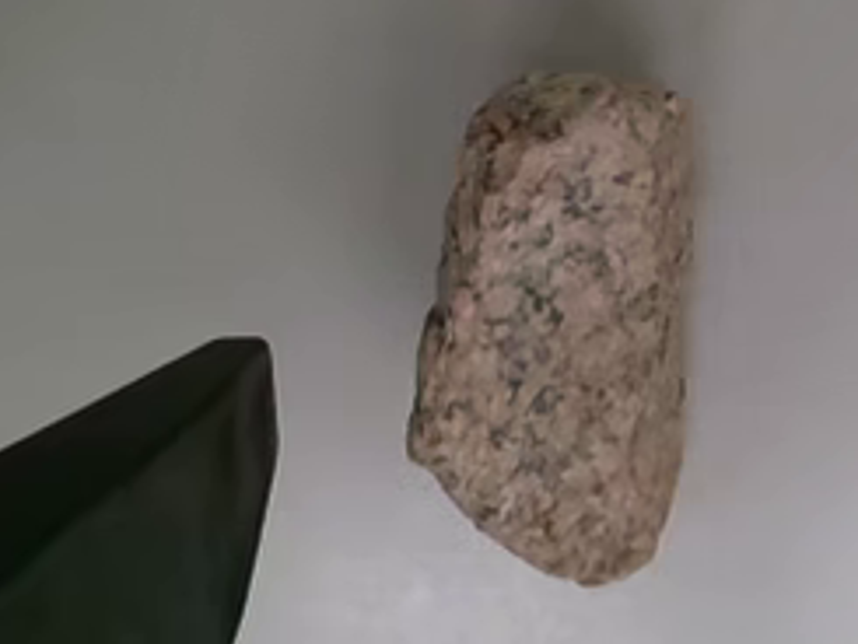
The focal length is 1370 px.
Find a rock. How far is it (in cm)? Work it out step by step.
Location: (548, 411)
Endpoints: (528, 557), (599, 79)
Apparent size = √((599 - 528)² + (557 - 79)²) = 483 px
Physical size ≈ 5.7 cm
Distance from the camera = focal length · physical size / apparent size = 1370 · 5.7 / 483 = 16.2 cm
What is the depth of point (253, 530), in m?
0.101
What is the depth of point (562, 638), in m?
0.193
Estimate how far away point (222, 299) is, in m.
0.188
